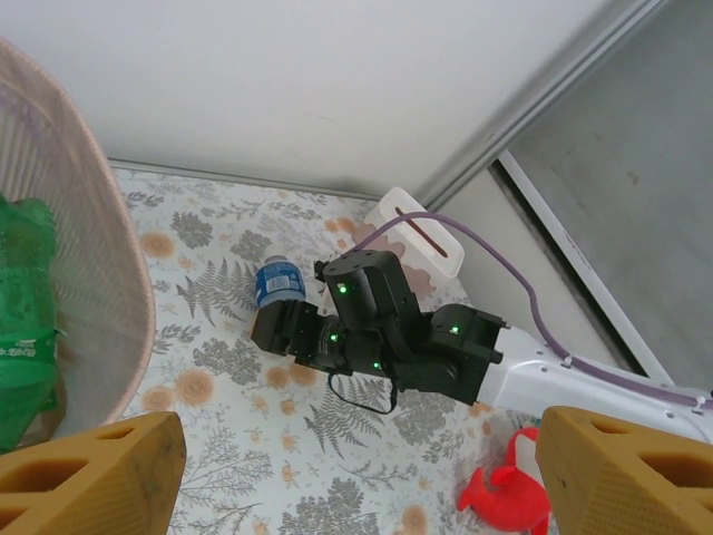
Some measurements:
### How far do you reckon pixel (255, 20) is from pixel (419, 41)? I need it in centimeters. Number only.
26.8

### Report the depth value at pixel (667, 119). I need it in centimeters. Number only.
76.0

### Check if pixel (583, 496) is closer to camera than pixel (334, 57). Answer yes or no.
yes

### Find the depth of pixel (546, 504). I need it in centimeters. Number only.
60.5

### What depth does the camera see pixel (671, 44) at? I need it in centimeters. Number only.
75.4

